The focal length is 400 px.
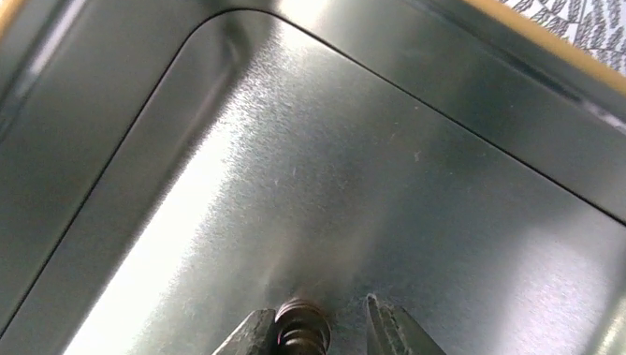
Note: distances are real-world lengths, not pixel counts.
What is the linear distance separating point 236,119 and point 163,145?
2.1 cm

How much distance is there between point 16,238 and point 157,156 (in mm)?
37

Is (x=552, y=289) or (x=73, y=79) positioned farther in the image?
(x=552, y=289)

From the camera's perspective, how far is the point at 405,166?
11.1cm

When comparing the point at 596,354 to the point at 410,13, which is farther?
the point at 596,354

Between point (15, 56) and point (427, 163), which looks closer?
point (15, 56)

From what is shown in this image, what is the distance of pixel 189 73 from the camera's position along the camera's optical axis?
0.368ft

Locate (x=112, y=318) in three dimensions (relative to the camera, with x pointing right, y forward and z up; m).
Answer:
(-0.054, 0.109, -0.038)

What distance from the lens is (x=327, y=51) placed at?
0.11 m

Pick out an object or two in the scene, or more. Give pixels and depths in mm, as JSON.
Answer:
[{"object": "gold-rimmed metal tray", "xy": [449, 192], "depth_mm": 111}]

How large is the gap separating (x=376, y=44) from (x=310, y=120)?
2.8cm

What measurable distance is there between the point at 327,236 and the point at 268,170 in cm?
2.4

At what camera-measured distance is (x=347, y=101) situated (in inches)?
4.41

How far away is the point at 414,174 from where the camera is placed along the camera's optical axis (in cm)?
11.1

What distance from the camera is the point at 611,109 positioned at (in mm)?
66

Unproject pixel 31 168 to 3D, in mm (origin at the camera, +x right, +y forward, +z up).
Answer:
(-56, 81, 2)

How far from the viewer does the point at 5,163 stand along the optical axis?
7.3 cm

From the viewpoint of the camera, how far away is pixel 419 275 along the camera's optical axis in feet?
0.36
